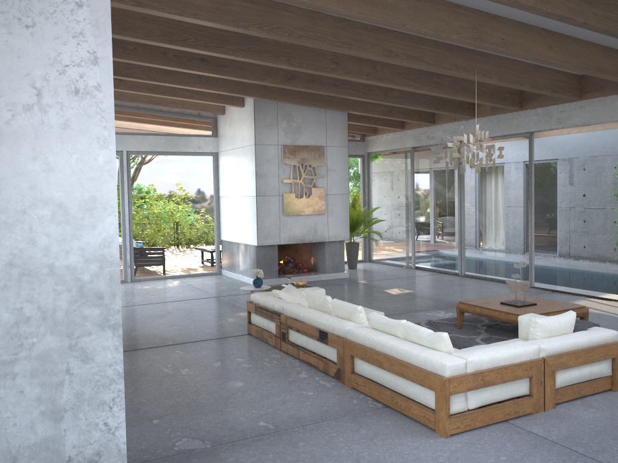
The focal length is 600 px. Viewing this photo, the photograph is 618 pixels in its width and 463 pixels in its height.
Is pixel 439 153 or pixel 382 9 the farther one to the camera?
pixel 439 153

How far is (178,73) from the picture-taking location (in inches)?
389

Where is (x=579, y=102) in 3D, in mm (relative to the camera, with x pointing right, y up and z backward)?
(4261, 2029, -9283)

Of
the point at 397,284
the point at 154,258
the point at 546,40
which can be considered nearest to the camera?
the point at 546,40

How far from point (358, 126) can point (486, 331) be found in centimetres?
782

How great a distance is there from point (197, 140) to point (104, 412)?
36.2ft

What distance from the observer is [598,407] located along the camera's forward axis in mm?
4688

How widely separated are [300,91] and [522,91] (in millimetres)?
3927

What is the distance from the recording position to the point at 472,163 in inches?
255

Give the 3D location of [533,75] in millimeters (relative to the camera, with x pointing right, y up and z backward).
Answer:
(3328, 2323, -8761)

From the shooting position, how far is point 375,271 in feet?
43.1

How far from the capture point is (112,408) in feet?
7.40

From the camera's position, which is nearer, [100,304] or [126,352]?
[100,304]

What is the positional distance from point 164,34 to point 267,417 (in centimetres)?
498

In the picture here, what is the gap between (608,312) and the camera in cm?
824

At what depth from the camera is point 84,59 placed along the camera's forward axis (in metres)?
2.15

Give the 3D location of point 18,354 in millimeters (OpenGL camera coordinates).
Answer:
(-1007, -429, -2101)

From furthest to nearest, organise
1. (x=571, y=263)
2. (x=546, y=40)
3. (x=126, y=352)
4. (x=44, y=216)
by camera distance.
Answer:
(x=571, y=263) > (x=546, y=40) > (x=126, y=352) > (x=44, y=216)

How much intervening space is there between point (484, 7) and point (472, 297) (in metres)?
4.78

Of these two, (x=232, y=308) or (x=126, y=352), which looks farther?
(x=232, y=308)

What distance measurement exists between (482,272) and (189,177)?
6.39 meters

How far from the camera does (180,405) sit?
499 cm

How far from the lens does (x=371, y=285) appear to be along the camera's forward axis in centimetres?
1122
